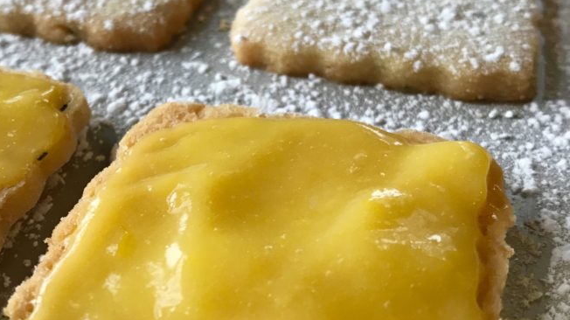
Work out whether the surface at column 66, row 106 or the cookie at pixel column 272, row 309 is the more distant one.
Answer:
the surface at column 66, row 106
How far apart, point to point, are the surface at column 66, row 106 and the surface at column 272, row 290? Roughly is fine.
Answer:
~5 cm
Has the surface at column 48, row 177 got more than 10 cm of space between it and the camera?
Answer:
yes
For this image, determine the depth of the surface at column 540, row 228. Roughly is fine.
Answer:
~18 cm
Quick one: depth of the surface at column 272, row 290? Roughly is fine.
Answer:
~16 cm
